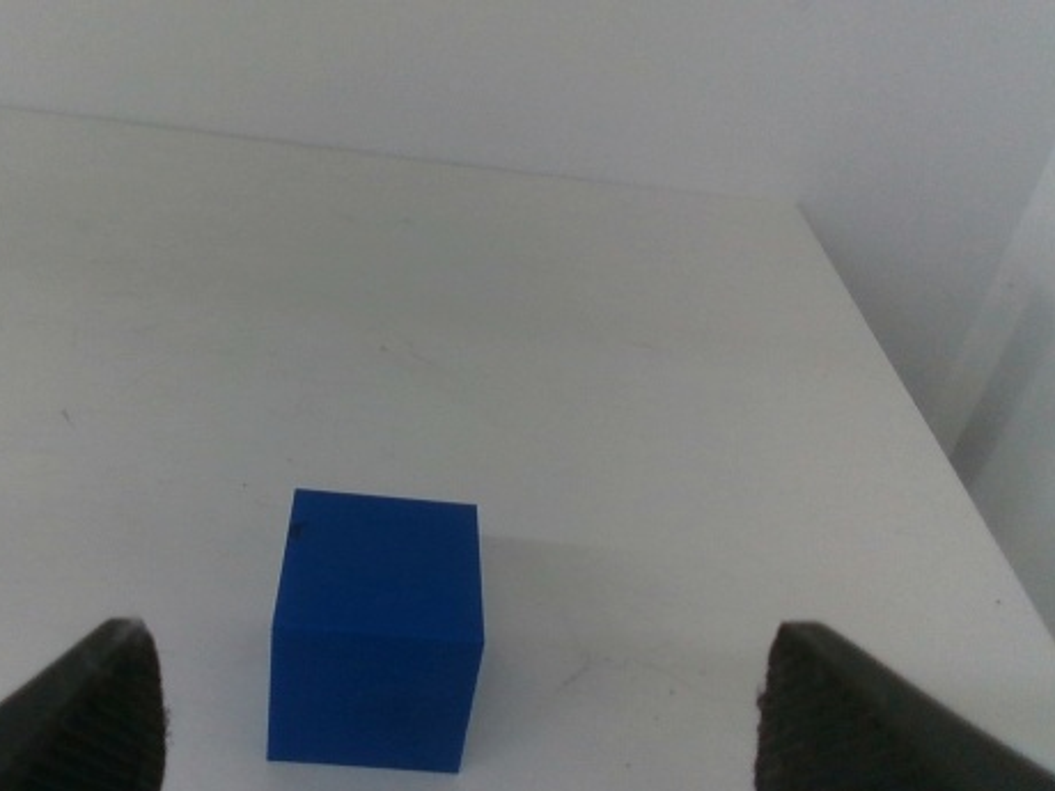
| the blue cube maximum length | 2.7 in |
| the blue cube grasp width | 1.9 in |
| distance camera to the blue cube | 9.6 in |
